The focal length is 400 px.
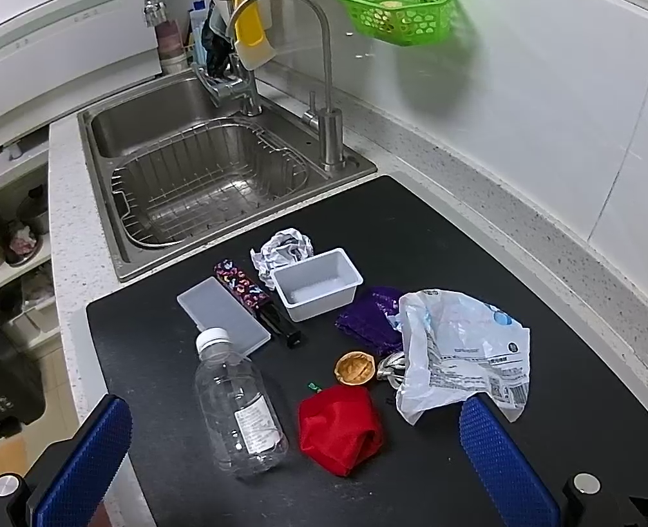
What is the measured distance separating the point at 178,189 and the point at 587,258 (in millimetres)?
718

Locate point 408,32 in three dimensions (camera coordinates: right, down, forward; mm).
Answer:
(96, -253, 374)

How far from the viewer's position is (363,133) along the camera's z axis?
652 mm

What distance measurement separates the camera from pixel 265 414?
306 mm

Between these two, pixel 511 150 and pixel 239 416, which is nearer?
pixel 239 416

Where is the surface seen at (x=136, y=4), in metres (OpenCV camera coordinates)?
(-0.466, -0.682, 0.779)

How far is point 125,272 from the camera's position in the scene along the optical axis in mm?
439

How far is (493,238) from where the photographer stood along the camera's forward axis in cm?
47.2

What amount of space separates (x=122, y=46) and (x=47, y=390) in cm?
123.4

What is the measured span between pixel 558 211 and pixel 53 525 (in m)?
0.493

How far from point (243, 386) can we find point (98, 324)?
0.205 m

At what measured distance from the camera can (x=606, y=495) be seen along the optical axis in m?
0.057

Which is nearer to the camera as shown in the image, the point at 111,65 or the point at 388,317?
the point at 388,317

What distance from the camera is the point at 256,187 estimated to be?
767 millimetres

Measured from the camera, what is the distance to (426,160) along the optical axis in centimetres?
55.0

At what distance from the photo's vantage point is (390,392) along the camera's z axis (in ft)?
1.101

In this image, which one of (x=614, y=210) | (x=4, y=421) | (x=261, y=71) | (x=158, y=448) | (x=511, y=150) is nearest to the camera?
(x=158, y=448)
